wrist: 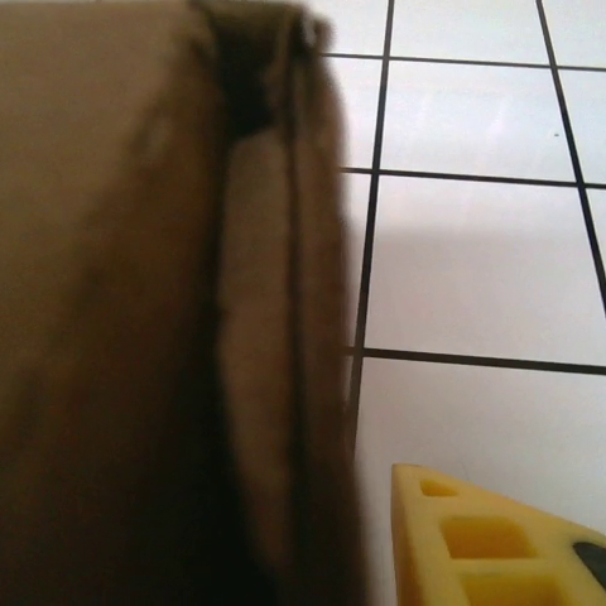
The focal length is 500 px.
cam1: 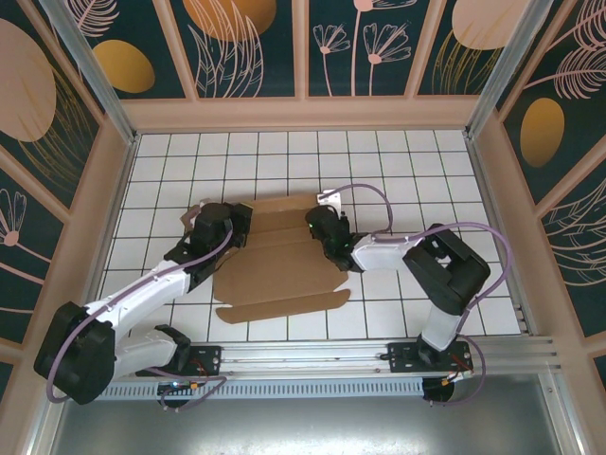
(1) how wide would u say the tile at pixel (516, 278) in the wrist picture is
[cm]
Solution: 9.5 cm
